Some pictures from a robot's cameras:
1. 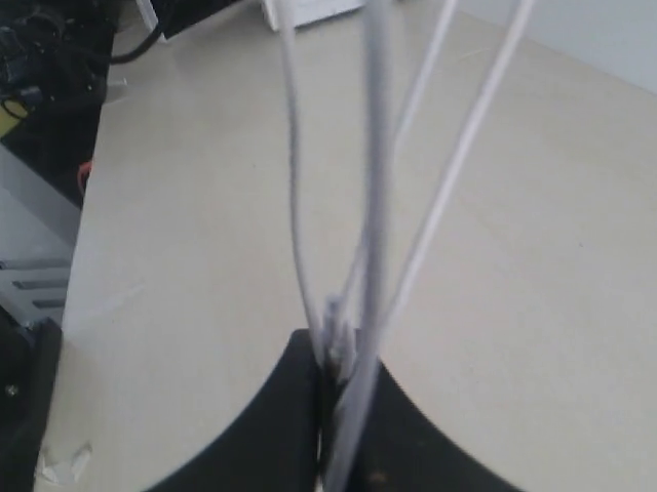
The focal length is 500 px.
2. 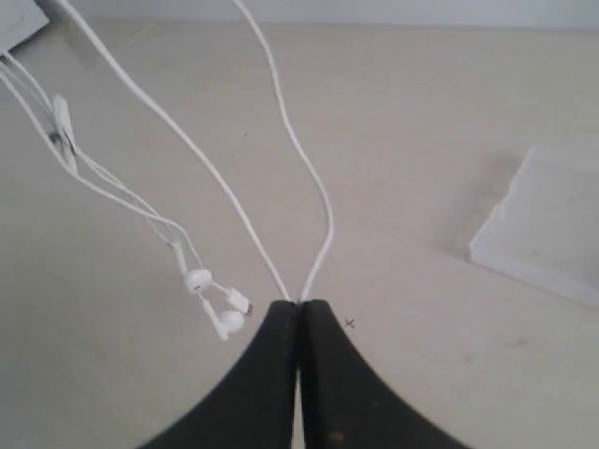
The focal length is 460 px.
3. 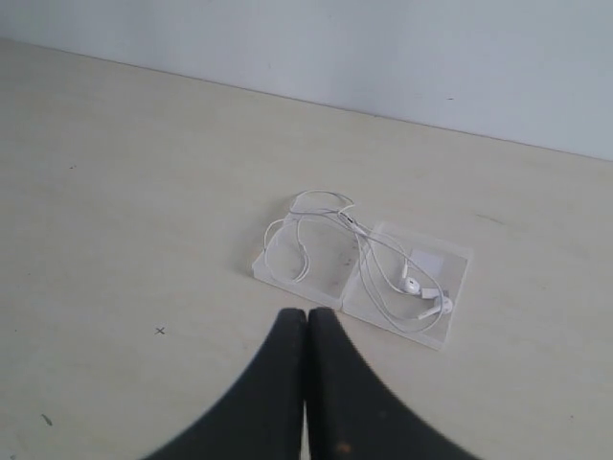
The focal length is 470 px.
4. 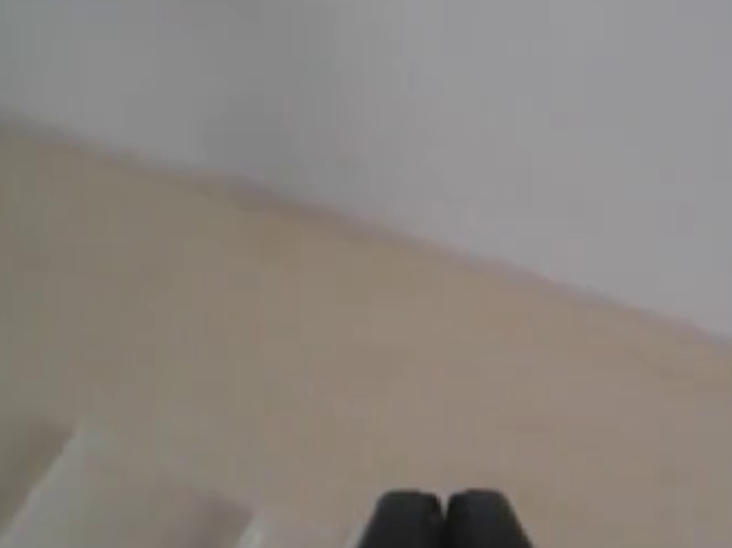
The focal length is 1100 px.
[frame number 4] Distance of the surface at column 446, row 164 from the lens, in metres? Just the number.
0.572
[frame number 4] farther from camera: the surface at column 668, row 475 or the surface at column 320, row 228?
surface at column 320, row 228
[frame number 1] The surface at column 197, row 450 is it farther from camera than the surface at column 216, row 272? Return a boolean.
False
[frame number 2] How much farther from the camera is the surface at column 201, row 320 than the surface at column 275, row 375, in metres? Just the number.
0.298
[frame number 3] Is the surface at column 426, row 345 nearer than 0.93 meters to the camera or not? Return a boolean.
True
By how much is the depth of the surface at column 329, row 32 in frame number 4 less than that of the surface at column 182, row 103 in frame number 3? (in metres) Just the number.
0.153
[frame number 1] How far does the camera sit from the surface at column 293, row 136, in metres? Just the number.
0.695
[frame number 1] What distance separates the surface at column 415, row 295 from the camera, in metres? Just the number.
0.439
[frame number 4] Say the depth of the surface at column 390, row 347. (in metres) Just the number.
0.567
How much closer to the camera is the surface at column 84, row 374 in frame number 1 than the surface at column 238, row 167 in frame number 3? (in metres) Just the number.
0.138
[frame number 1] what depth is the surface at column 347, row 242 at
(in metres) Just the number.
0.514
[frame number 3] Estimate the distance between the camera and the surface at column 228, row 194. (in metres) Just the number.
0.553
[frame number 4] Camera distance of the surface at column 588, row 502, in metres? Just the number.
0.512
